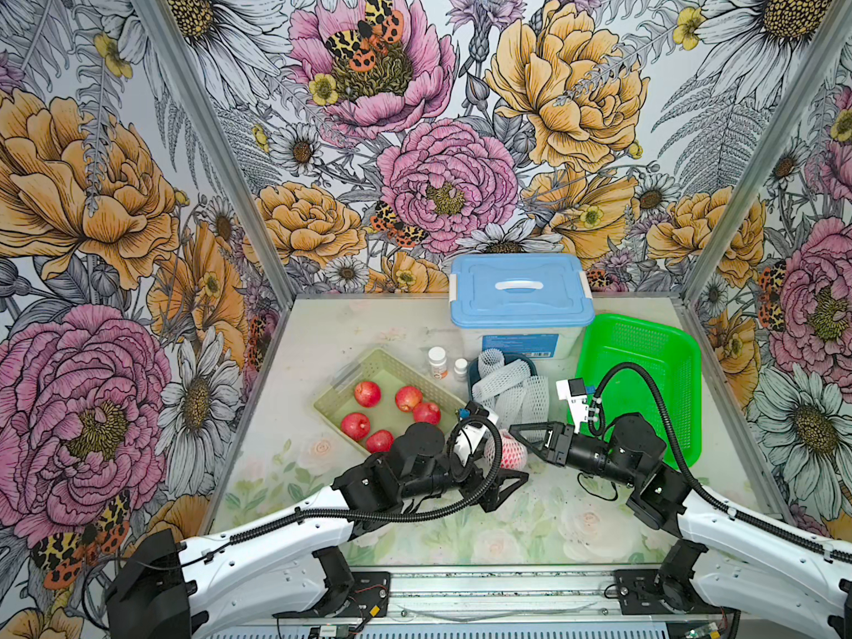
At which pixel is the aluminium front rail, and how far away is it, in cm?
(560, 611), 74.0 cm
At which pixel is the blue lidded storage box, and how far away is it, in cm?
(536, 305), 97.6 cm
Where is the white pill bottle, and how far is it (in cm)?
(437, 355), 101.7 cm
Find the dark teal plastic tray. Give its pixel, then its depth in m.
(473, 372), 1.003 m
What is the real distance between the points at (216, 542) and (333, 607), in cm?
29.6
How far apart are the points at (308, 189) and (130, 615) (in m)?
0.870
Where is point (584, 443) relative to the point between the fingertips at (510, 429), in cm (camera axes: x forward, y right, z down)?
-5.5, 11.0, 0.9
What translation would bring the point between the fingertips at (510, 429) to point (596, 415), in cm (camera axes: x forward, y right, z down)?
-1.6, 14.0, -2.7
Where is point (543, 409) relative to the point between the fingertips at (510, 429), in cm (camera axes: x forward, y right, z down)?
17.7, 8.6, -0.2
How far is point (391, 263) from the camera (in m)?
1.200
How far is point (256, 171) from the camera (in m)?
0.983
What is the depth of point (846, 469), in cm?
76.1
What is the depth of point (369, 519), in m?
0.553
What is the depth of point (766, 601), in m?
0.542
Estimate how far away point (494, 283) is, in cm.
102.5
